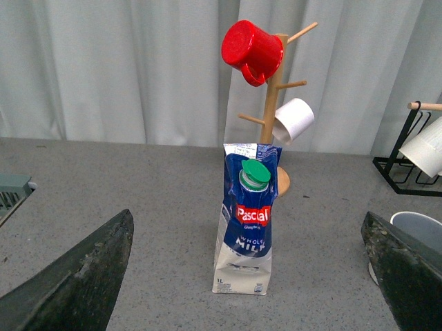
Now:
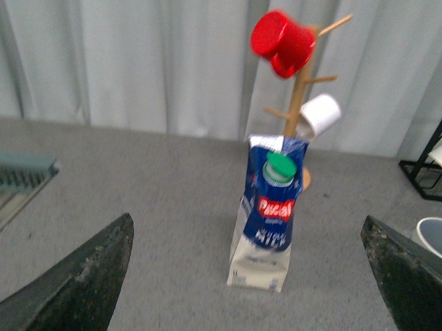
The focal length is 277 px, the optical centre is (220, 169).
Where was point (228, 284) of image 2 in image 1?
[214, 291]
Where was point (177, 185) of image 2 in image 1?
[158, 196]
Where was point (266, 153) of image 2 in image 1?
[241, 160]
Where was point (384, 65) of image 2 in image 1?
[352, 67]
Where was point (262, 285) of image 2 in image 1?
[247, 290]
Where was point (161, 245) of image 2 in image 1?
[144, 257]
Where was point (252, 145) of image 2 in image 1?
[227, 153]
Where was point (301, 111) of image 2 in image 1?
[276, 116]
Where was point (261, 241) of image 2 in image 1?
[242, 246]
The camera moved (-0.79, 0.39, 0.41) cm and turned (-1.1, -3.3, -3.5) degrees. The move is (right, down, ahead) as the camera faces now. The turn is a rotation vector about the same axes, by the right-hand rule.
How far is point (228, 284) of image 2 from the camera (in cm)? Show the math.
Same point in image 1: (214, 291)
Lens distortion: small
Without the rotation = (214, 291) rotated by (1.1, 3.3, 3.5) degrees = (223, 285)
Disparity in x = 223 − 228 = -5 px, too small to triangulate
Depth ≈ 37.6 cm
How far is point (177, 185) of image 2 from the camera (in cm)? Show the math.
Same point in image 1: (158, 196)
Lens distortion: small
Without the rotation = (158, 196) rotated by (1.1, 3.3, 3.5) degrees = (173, 187)
Disparity in x = 173 − 177 = -4 px, too small to triangulate
Depth ≈ 54.0 cm
